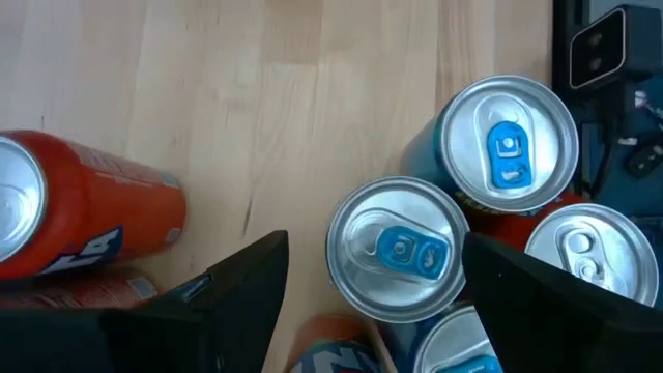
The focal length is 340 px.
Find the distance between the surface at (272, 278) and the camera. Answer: 0.091 m.
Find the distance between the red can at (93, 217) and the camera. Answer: 0.148 m.
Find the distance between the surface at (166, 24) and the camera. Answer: 0.262 m.
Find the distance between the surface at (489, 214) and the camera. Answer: 0.149 m.
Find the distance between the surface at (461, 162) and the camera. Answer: 0.123 m.
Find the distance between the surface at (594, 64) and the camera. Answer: 0.228 m.
